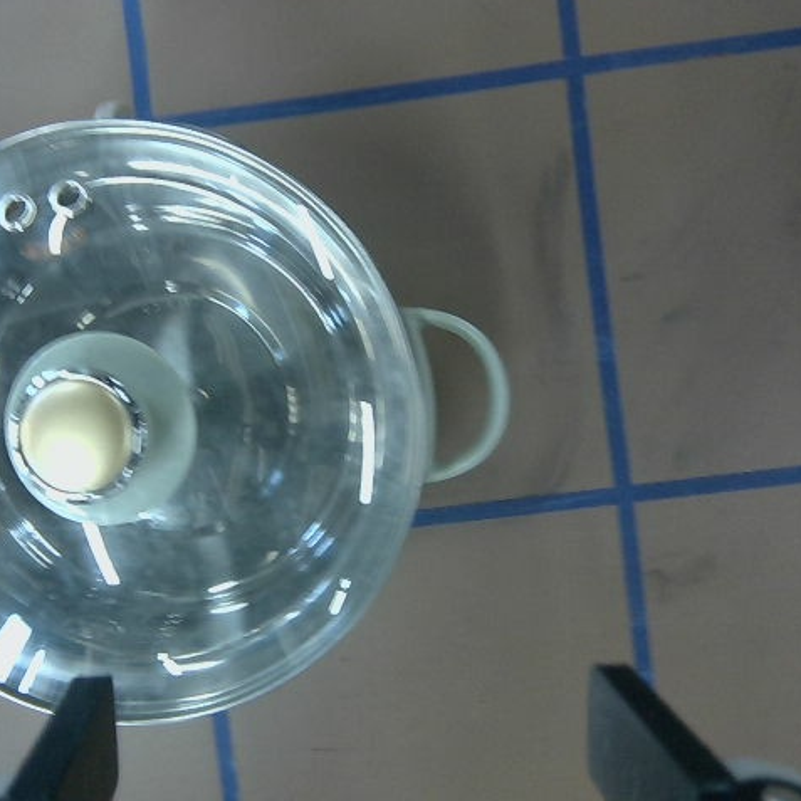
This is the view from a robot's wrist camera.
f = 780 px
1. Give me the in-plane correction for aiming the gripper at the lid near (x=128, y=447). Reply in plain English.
Lining up the fingers on the lid near (x=128, y=447) means moving them 2.6 inches to the left and 1.3 inches up.
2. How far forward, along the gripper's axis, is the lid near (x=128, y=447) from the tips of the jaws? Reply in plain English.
Only counting the approach direction, the lid near (x=128, y=447) is forward of the fingertip plane by 4.3 inches.
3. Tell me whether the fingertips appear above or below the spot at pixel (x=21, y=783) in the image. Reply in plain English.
The fingertips appear above the spot at pixel (x=21, y=783) in the image.
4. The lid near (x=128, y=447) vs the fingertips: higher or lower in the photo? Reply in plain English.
In the photo, the lid near (x=128, y=447) appears higher than the fingertips.
